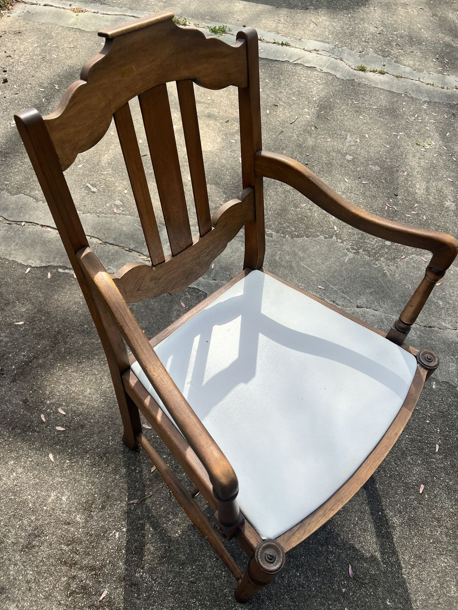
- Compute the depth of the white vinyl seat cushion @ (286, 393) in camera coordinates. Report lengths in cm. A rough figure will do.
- The camera is 113 cm from the white vinyl seat cushion @ (286, 393).
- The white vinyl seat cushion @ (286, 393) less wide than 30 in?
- yes
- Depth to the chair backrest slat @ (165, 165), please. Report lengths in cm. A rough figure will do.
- The chair backrest slat @ (165, 165) sits about 106 cm away.
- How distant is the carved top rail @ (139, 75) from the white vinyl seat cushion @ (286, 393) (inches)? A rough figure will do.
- Around 25 in.
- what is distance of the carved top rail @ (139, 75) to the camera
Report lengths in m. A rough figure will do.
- Close to 0.93 m.
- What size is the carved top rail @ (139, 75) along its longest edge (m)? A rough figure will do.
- I'd say 0.34 m.
